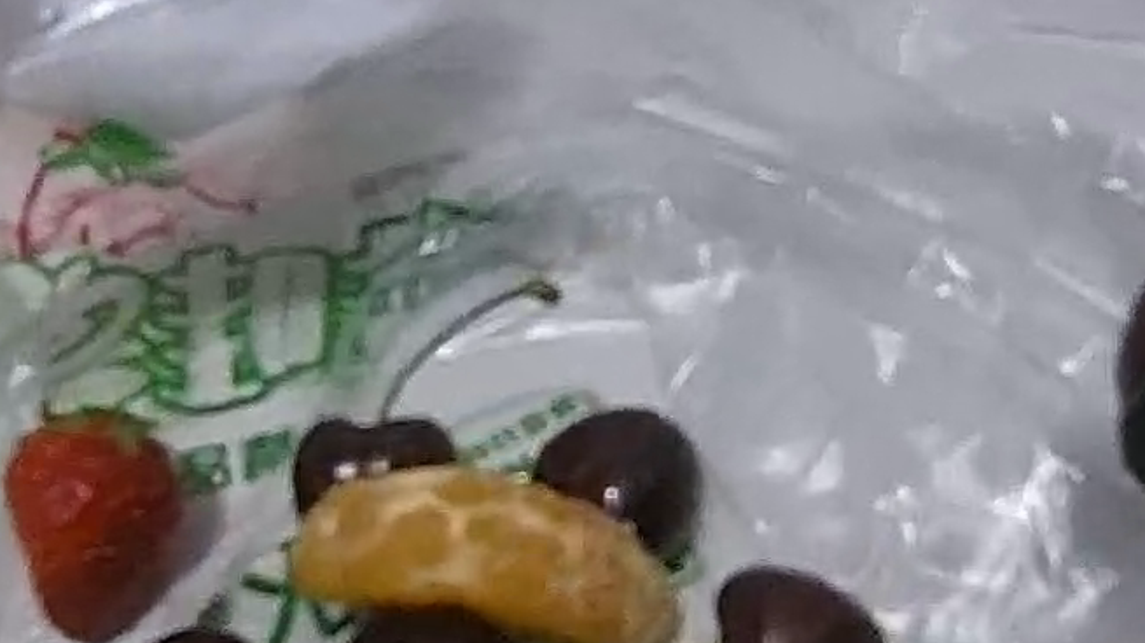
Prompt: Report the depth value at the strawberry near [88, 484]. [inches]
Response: roughly 5.9 in

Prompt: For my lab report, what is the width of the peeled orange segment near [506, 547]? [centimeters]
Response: roughly 1.9 cm

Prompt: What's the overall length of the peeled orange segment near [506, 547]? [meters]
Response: roughly 0.054 m

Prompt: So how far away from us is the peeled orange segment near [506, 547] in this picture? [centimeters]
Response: roughly 13.5 cm

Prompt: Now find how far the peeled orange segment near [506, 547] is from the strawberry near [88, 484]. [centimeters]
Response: roughly 7.4 cm

